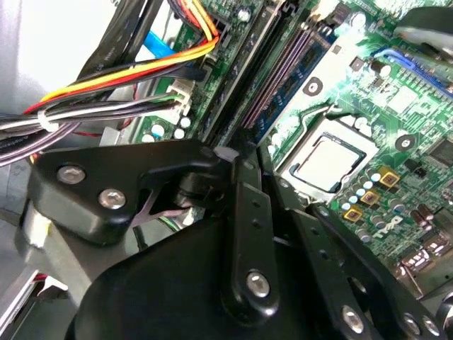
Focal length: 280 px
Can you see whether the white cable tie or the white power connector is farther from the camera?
The white power connector.
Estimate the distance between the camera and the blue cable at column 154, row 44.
11.7 centimeters.
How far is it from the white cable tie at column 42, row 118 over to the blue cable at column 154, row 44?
5.6 centimeters.
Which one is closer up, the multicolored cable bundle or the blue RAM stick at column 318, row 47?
The multicolored cable bundle.
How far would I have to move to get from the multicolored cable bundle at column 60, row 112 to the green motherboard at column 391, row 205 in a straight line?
21.9 centimeters.
